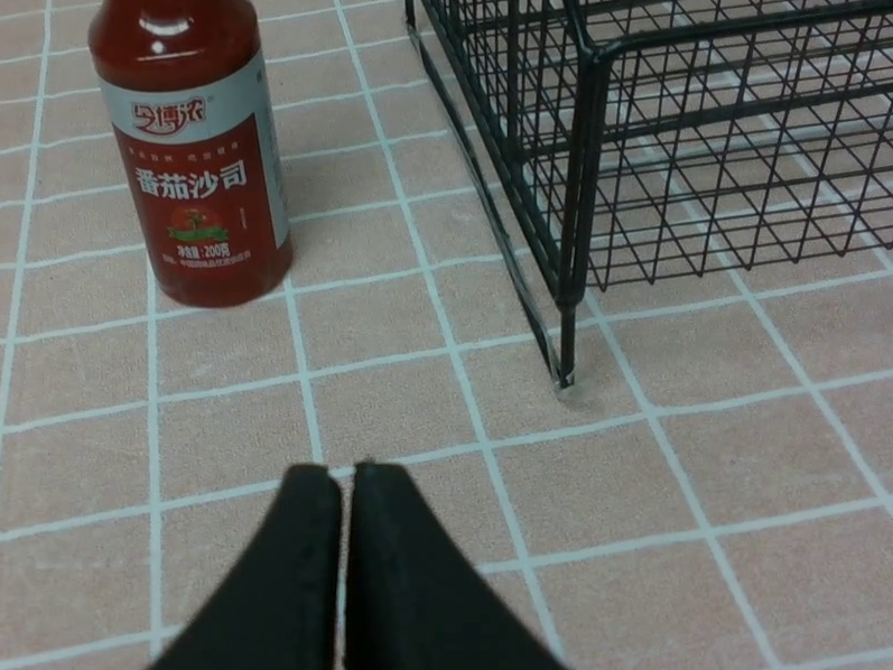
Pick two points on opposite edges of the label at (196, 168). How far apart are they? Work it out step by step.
Actual span ~ 4.6 cm
Opposite edges: (129, 180), (277, 154)
Apparent span = sqrt((277 - 129)**2 + (180 - 154)**2) = 150 px
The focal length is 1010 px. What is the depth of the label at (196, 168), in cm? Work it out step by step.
Depth = focal length * actual span / apparent span = 1010 * 4.6 / 150 = 31.0 cm
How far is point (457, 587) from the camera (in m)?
0.087
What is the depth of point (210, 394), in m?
0.311
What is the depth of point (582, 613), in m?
0.247
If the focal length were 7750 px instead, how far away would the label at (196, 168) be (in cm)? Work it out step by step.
Depth = focal length * actual span / apparent span = 7750 * 4.6 / 150 = 237.7 cm
